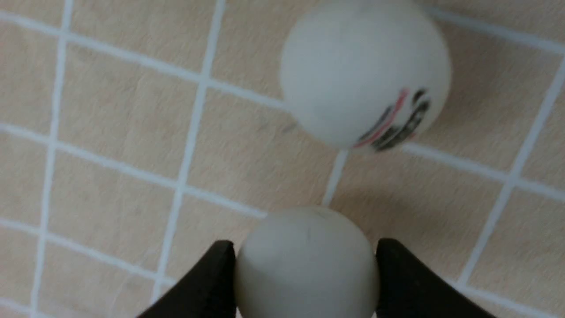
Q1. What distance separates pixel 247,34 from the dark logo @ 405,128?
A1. Approx. 2.3 in.

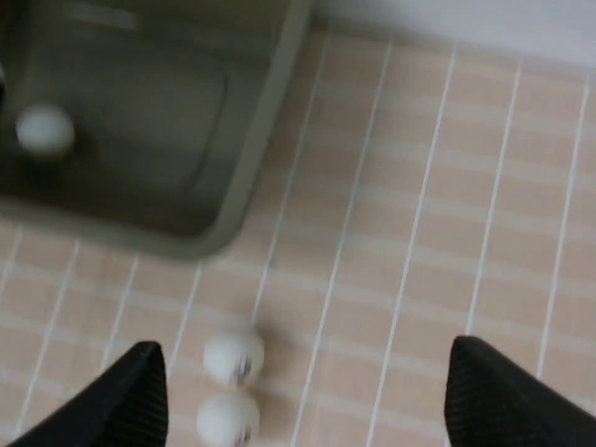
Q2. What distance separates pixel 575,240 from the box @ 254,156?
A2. Approx. 9.3 in.

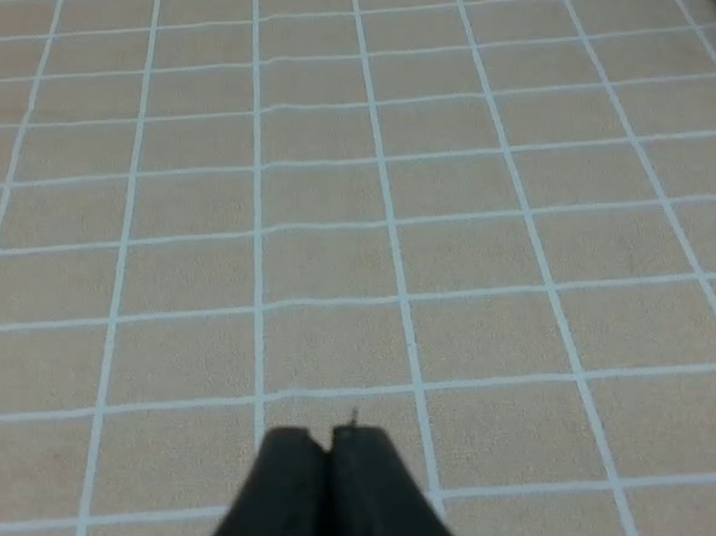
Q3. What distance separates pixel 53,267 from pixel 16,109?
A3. Approx. 4.3 in.

